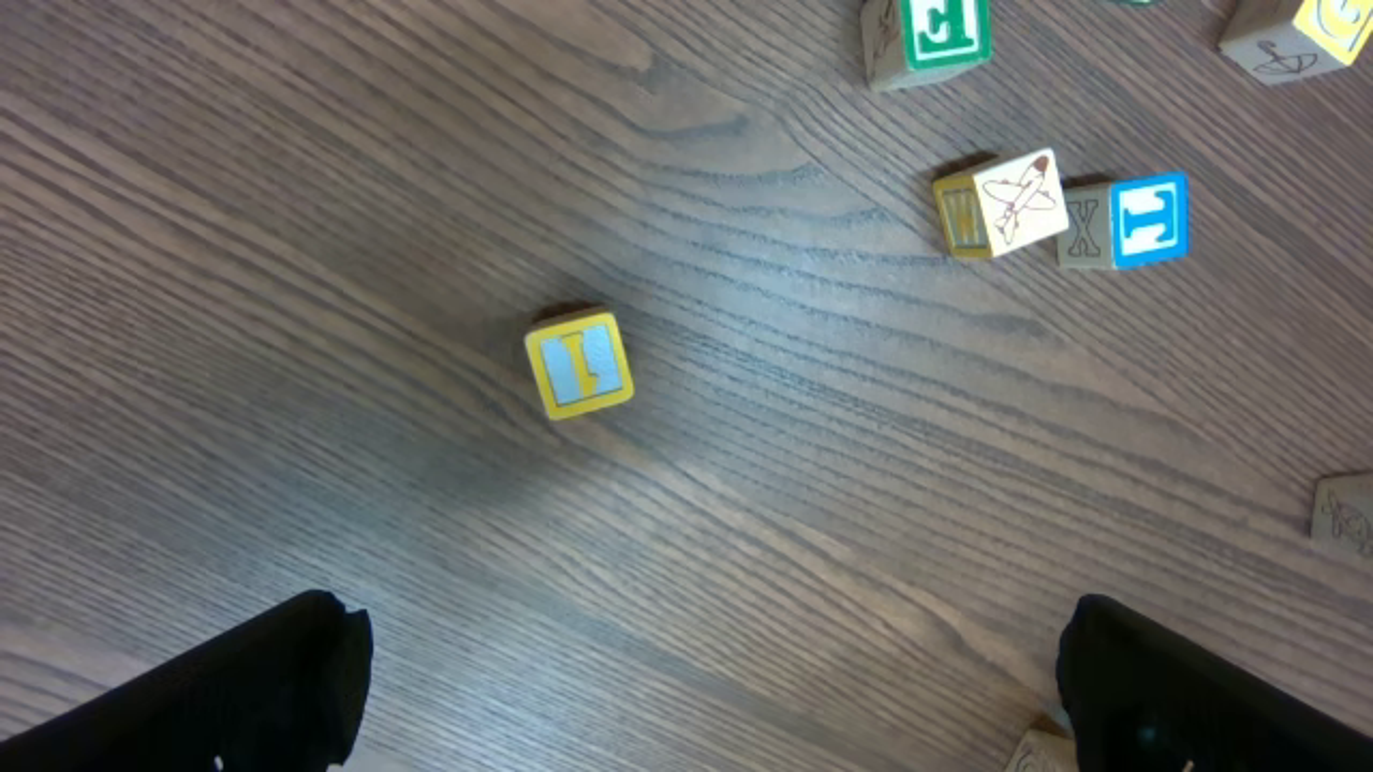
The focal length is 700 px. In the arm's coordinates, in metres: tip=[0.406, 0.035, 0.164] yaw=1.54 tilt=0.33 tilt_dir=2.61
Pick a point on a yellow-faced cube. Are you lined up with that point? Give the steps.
Yellow-faced cube: pixel (573, 344)
Where the gripper would land: (613, 403)
Offset right in the picture ≈ -0.015 m
Offset up in the picture ≈ 0.025 m
Picture right, in the arm's axes = (cos(yaw), sin(yaw)) = (cos(1.54), sin(1.54)) = (0.031, 1.000)
Picture up, in the arm's axes = (-sin(yaw), cos(yaw)) = (-1.000, 0.031)
Move = offset right · picture right + offset up · picture up = -0.015 · (0.031, 1.000) + 0.025 · (-1.000, 0.031) = (-0.025, -0.014) m
New position = tip + move = (0.406, 0.035) + (-0.025, -0.014) = (0.381, 0.021) m
Length of the move = √((-0.025)² + (-0.014)²) = 0.029 m
Lined up (within 0.02 m)? 0.029 ≥ 0.02, so no
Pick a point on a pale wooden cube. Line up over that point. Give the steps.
Pale wooden cube: pixel (1341, 517)
Where the gripper would land: (613, 403)
Offset right in the picture ≈ 0.316 m
Offset up in the picture ≈ -0.055 m
Picture right, in the arm's axes = (cos(yaw), sin(yaw)) = (cos(1.54), sin(1.54)) = (0.031, 1.000)
Picture up, in the arm's axes = (-sin(yaw), cos(yaw)) = (-1.000, 0.031)
Move = offset right · picture right + offset up · picture up = 0.316 · (0.031, 1.000) + (-0.055) · (-1.000, 0.031) = (0.065, 0.314) m
New position = tip + move = (0.406, 0.035) + (0.065, 0.314) = (0.471, 0.349) m
Length of the move = √(0.065² + 0.314²) = 0.321 m
Lined up before moving (within 0.02 m)? 0.321 ≥ 0.02, so no
